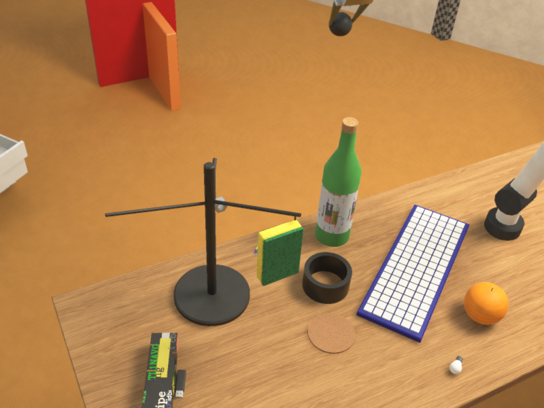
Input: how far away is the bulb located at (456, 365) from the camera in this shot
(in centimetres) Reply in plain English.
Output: Looks like 112 centimeters.
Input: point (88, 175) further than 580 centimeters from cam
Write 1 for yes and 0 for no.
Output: 0
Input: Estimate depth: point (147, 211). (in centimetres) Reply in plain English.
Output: The depth is 100 centimeters.
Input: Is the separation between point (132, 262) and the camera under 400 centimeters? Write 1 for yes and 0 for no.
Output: 1
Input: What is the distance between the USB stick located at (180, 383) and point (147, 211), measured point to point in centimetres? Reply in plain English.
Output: About 31 centimeters apart.
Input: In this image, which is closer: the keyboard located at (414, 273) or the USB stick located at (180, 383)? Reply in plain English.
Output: The USB stick is closer.
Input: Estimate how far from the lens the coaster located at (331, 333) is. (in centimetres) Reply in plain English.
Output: It's about 118 centimeters away.
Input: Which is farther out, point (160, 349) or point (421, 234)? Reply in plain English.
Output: The more distant is point (421, 234).
